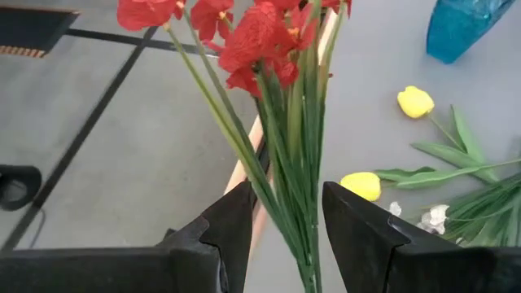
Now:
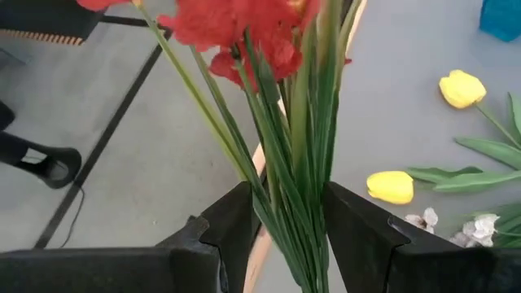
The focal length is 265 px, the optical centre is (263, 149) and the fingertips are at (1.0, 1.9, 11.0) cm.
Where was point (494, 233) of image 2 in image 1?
[446, 220]
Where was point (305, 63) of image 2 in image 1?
[300, 75]
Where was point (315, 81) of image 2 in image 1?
[307, 89]
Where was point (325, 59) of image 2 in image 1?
[313, 72]
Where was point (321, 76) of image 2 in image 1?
[312, 85]
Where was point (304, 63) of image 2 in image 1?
[300, 76]
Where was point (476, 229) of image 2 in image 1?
[432, 218]
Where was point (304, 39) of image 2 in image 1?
[300, 58]
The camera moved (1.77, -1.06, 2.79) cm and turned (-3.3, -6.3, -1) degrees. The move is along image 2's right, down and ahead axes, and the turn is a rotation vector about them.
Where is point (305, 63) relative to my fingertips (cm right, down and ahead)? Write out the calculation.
Match in image 1: (300, 75)
Lens distortion: small
Without the rotation = (300, 75) rotated by (3.3, 6.3, 1) degrees = (333, 57)
Disparity in x = 333 - 305 = 28 px
Pixels from centre = 333 - 263 = 70 px
Depth = (focal length * move right - pixels from centre * move ahead) / disparity = (265 * 1.77 - 70 * 2.79) / 28 = (469.05 - 195.3) / 28 = 273.75 / 28 = 9.8 cm
Right of the camera = (x - centre x) * depth / focal length = (305 - 263) * 9.8 / 265 = 1.6 cm
Down from the camera = (y - centre y) * depth / focal length = (63 - 149) * 9.8 / 265 = -3.2 cm
From the fingertips = (right, down, depth) - fingertips = (1.6, -3.2, 9.8) - (1.0, 1.9, 11.0) = (0.6, -5.1, -1.2) cm
Between the fingers? no
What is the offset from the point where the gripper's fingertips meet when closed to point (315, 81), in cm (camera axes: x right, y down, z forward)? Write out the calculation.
Match in image 1: (307, 89)
Lens distortion: small
Without the rotation = (307, 89) rotated by (3.3, 6.3, 1) degrees = (340, 72)
Disparity in x = 340 - 315 = 25 px
Pixels from centre = 340 - 263 = 77 px
Depth = (focal length * move right - pixels from centre * move ahead) / disparity = (265 * 1.77 - 77 * 2.79) / 25 = (469.05 - 214.83) / 25 = 254.22 / 25 = 10.2 cm
Right of the camera = (x - centre x) * depth / focal length = (315 - 263) * 10.2 / 265 = 2.0 cm
Down from the camera = (y - centre y) * depth / focal length = (81 - 149) * 10.2 / 265 = -2.6 cm
From the fingertips = (right, down, depth) - fingertips = (2.0, -2.6, 10.2) - (1.0, 1.9, 11.0) = (1.0, -4.5, -0.8) cm
Between the fingers? no
